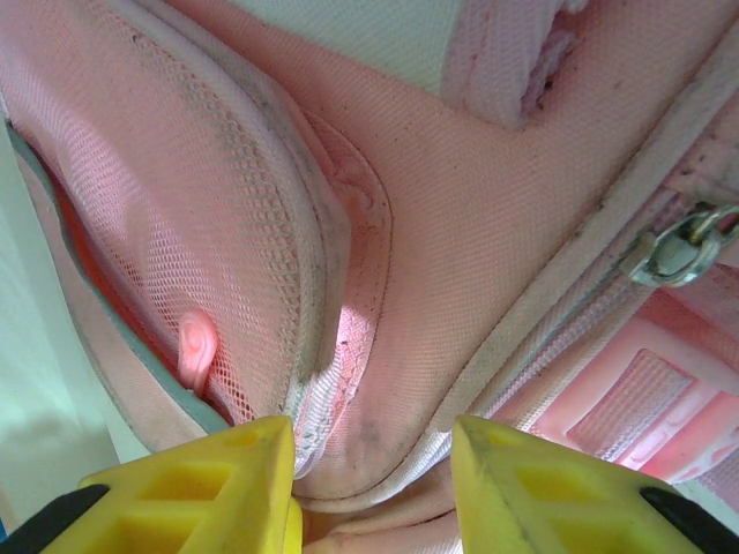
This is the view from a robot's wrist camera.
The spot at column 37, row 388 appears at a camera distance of 60.1 centimetres.
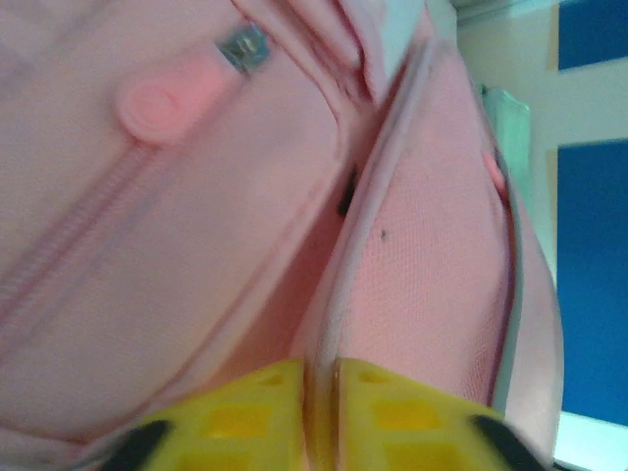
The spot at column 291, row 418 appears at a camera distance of 6.7 centimetres.
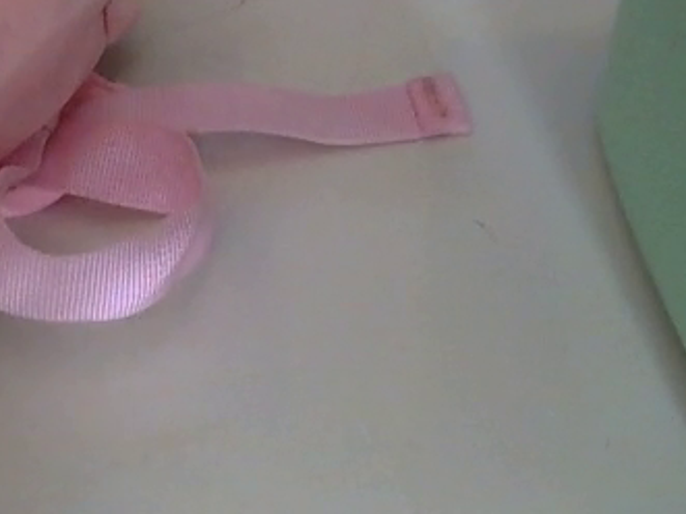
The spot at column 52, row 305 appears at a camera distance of 18.7 centimetres.
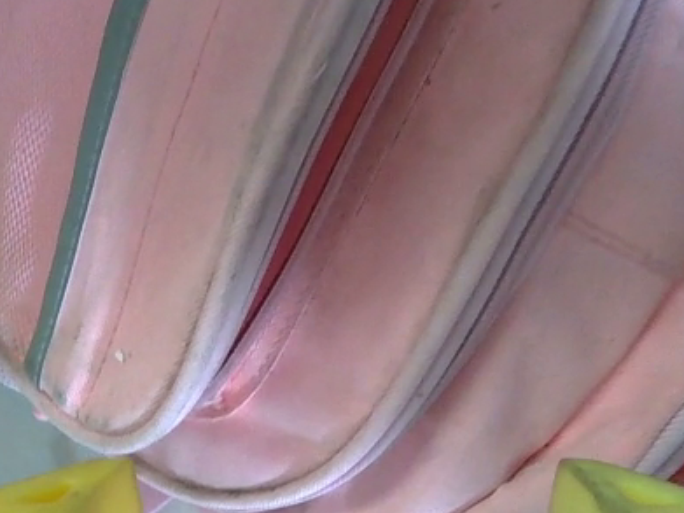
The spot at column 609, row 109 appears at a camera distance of 13.2 centimetres.
